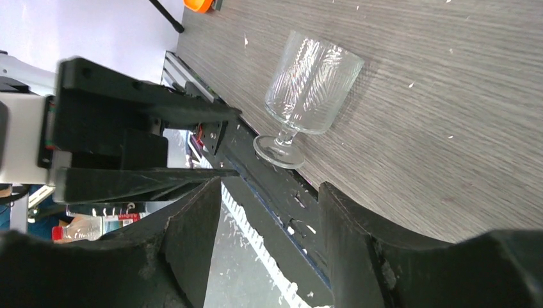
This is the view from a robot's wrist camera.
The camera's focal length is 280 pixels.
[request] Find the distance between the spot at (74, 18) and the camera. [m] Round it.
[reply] 0.60
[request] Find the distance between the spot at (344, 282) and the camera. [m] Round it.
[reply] 0.09
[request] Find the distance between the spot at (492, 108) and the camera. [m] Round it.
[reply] 0.17
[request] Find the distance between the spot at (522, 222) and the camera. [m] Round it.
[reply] 0.16
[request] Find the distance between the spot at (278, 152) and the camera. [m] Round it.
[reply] 0.29
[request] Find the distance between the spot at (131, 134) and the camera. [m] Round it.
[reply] 0.22
